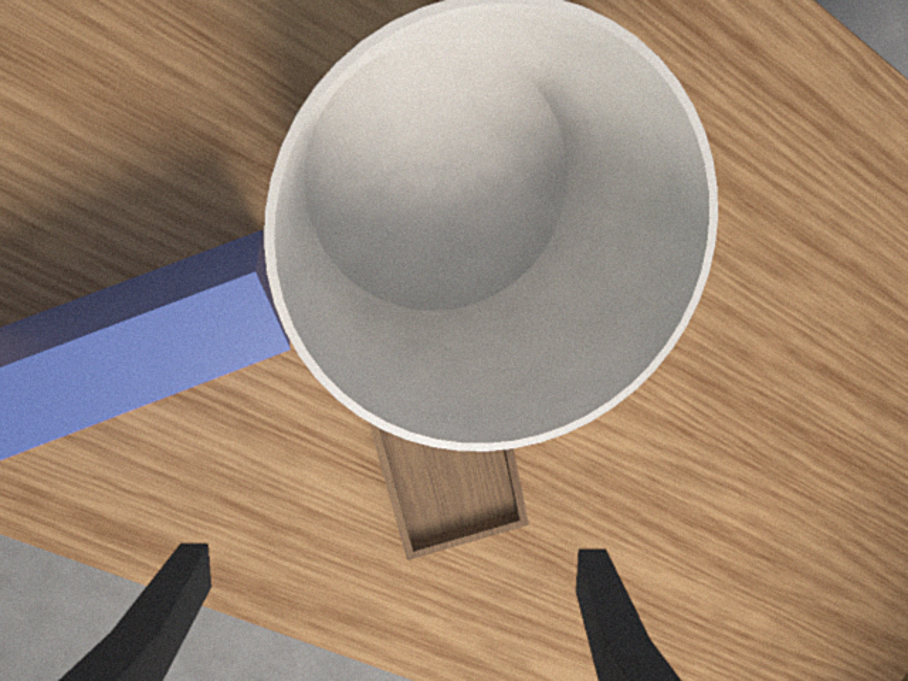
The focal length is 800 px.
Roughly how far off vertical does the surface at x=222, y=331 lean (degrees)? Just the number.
90
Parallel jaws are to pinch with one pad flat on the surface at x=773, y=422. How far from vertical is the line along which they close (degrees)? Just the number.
0
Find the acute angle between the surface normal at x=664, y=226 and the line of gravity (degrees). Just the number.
86
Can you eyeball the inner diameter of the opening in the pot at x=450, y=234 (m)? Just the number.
0.205
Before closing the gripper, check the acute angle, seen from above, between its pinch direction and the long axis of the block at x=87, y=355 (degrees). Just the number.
19
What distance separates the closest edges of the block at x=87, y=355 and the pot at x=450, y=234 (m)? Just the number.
0.016
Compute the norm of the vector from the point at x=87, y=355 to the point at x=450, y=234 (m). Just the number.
0.237
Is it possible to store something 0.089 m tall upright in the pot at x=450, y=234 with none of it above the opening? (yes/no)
Yes
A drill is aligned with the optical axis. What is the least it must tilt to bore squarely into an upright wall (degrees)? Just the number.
67
